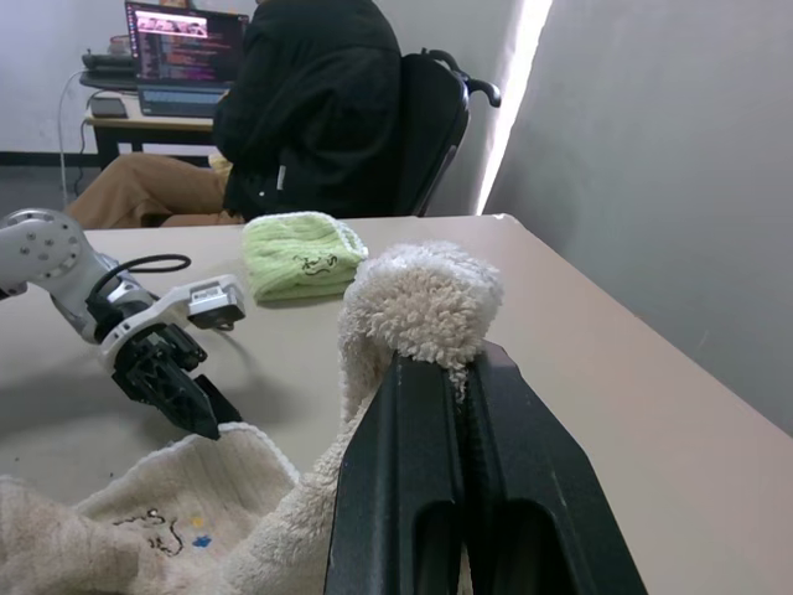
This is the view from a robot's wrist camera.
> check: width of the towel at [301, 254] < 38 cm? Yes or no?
yes
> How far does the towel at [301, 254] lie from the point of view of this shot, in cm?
57.0 cm
